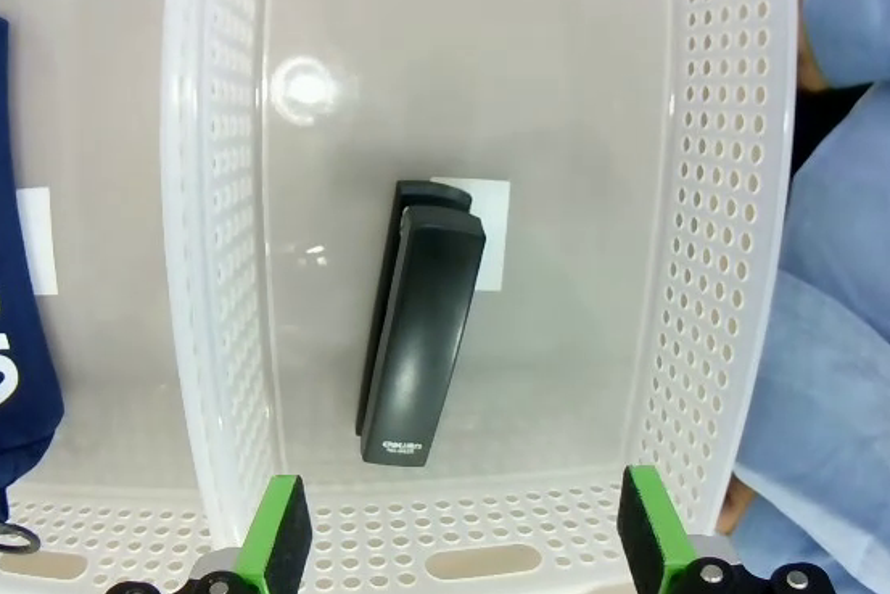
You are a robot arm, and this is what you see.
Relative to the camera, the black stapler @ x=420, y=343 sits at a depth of 21.6 cm.
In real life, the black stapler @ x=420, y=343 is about 12.0 cm long.
